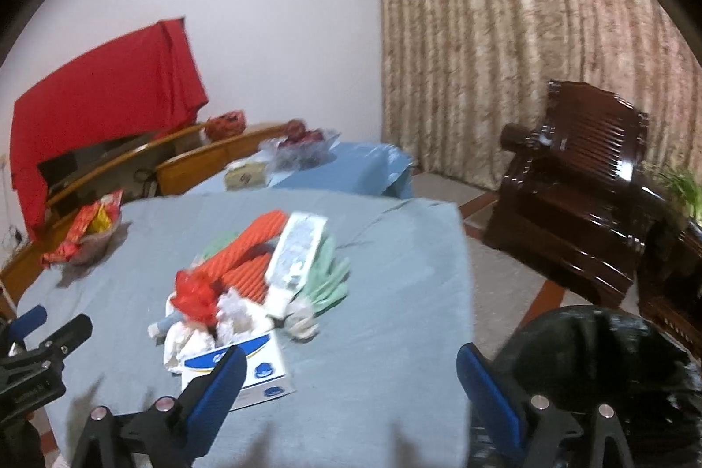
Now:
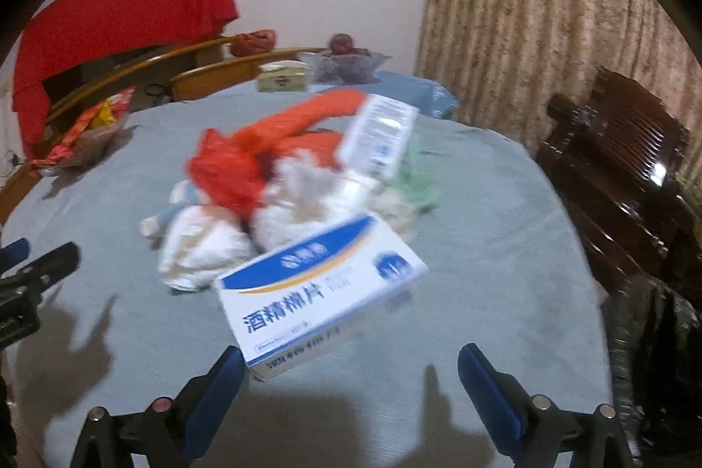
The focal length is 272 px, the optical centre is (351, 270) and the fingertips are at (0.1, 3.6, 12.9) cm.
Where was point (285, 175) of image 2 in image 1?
[222, 306]
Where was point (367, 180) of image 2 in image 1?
[284, 292]
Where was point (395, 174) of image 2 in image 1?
[306, 282]
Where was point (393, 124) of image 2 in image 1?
[305, 240]
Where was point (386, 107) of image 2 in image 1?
[300, 226]
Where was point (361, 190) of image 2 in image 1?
[280, 301]
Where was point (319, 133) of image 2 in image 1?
[255, 258]
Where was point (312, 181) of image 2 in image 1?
[239, 309]
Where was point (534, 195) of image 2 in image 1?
[440, 263]
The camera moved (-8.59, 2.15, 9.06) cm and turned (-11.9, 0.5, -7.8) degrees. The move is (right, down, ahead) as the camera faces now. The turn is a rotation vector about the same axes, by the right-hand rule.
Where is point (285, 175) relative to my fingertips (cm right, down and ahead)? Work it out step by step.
Same point in image 1: (222, 306)
Lens distortion: too large to triangulate
Depth by eye ≈ 13.9 cm
Right of the camera ≈ -3.6 cm
Down from the camera ≈ -5.2 cm
Offset = (right, down, depth) − fingertips = (-3.6, -5.2, 13.9) − (0.1, 3.6, 12.9) = (-3.7, -8.8, 1.0) cm
Between the fingers? no
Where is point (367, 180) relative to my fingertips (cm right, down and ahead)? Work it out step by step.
Same point in image 1: (284, 292)
Lens distortion: small
Without the rotation = (284, 292) rotated by (11.9, -0.5, 7.8) degrees = (282, 226)
Shift in x = 282 − 367 = -85 px
Pixels from centre = 282 − 351 = -69 px
Depth = (focal length × move right − pixels from centre × move ahead) ÷ shift = (272 × (-8.59) − (-69) × 9.06) ÷ (-85) = (-2336.48 − (-625.14)) ÷ (-85) = -1711.34 ÷ (-85) = 20.1 cm
Right of the camera ≈ 1.2 cm
Down from the camera ≈ -7.0 cm
Offset = (right, down, depth) − fingertips = (1.2, -7.0, 20.1) − (0.1, 3.6, 12.9) = (1.1, -10.6, 7.2) cm
Between the fingers? no
